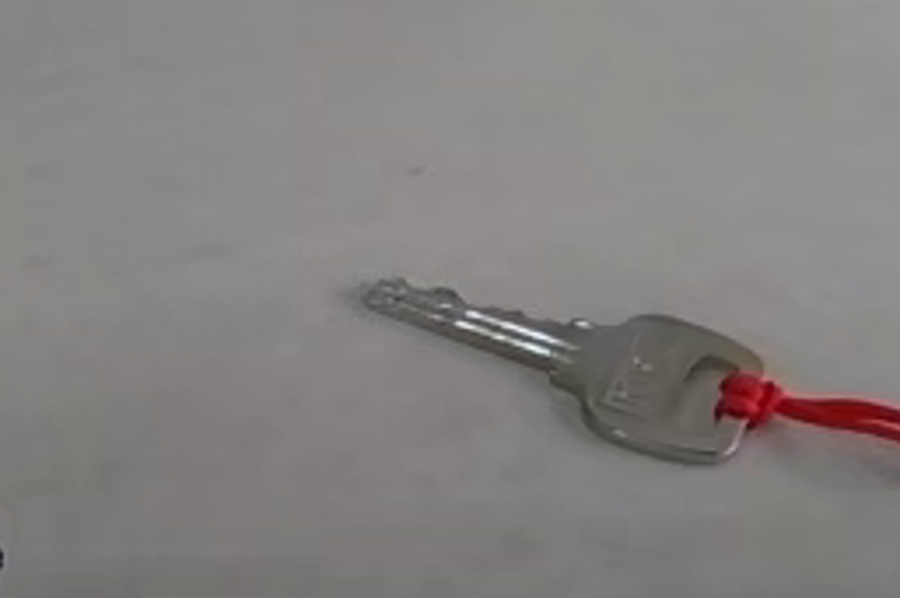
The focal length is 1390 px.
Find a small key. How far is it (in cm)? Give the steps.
Pixel: (642, 379)
Opposite edges: (365, 287), (717, 404)
Apparent size = √((717 − 365)² + (404 − 287)²) = 371 px
Real size ≈ 4.8 cm
Distance from the camera = focal length × real size ÷ apparent size = 1390 × 4.8 ÷ 371 = 18.0 cm
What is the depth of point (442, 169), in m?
0.211
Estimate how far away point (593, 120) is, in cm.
22.4
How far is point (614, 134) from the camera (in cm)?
22.1
